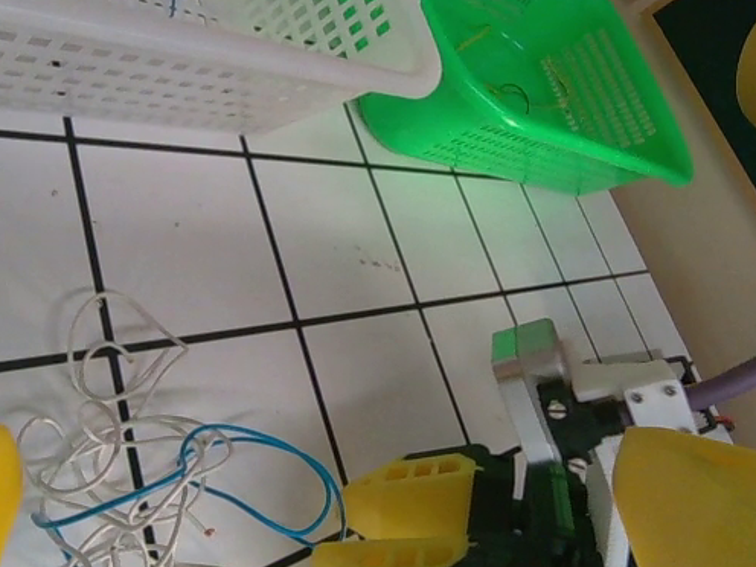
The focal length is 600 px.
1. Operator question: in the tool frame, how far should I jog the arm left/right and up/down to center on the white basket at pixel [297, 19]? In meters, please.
0.008 to the left, 0.031 up
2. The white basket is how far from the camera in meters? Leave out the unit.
0.346
